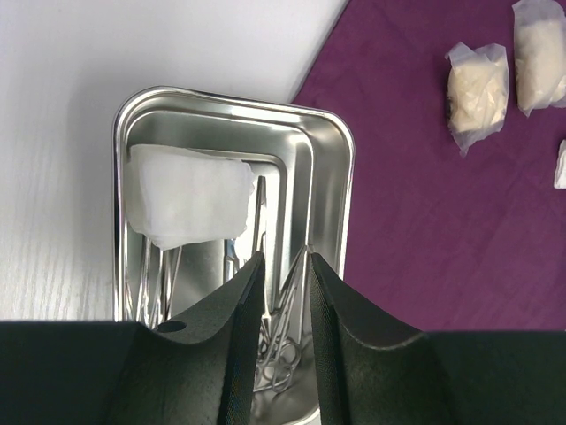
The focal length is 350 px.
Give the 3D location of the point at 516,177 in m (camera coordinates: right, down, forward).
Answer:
(0.289, -0.047, 0.433)

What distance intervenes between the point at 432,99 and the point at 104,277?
1.072 feet

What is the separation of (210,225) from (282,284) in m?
0.10

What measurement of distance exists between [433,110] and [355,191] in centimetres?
12.3

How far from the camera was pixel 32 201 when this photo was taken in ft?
0.66

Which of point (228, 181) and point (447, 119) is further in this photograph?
point (447, 119)

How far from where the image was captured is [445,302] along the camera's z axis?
399 mm

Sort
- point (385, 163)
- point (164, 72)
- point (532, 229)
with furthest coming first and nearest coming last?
point (532, 229), point (385, 163), point (164, 72)

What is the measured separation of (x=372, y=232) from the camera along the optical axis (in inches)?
12.97

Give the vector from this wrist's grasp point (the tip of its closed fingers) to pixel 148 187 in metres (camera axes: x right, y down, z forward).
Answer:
(-0.078, -0.036, 0.044)

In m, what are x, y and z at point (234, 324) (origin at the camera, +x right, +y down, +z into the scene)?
(-0.012, 0.024, 0.077)

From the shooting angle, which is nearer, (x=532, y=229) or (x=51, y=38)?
(x=51, y=38)

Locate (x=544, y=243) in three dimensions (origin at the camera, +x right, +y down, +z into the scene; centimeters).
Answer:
(36.6, 4.2, 48.9)

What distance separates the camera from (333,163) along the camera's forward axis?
266mm

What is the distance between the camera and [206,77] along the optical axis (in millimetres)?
238

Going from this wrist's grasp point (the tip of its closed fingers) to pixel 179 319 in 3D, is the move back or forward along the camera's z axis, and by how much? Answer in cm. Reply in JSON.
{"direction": "back", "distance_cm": 7.0}

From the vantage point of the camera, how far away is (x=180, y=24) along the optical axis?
0.23 meters

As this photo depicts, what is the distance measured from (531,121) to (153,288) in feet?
1.55

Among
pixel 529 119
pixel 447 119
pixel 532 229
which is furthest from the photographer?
pixel 532 229

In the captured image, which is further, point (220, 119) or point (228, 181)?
point (220, 119)

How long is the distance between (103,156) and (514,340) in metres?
0.23

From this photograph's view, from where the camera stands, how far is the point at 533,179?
0.45 m

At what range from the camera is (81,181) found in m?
0.21

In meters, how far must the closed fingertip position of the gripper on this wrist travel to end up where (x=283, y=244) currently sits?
0.14

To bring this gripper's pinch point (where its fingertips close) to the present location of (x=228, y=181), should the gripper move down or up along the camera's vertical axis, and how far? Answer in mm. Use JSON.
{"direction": "up", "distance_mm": 42}

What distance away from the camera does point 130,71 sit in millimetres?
216

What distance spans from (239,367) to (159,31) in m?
0.22
